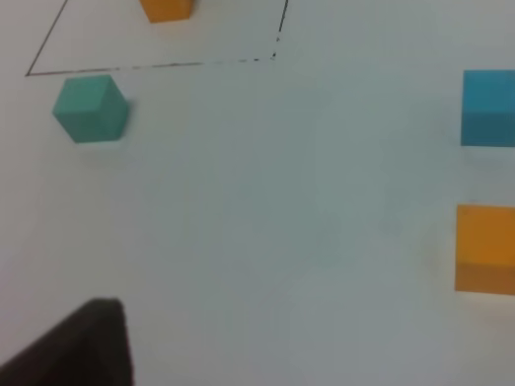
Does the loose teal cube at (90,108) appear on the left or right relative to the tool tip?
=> From what I can see, left.
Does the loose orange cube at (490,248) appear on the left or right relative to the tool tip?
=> From what I can see, right.
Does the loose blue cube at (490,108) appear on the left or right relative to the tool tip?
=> From what I can see, right.
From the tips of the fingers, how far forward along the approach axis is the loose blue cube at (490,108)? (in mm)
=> 296 mm in the pointing direction.
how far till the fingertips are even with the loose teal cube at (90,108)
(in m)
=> Still 0.362 m.
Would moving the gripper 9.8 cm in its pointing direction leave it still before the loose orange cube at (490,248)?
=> Yes.
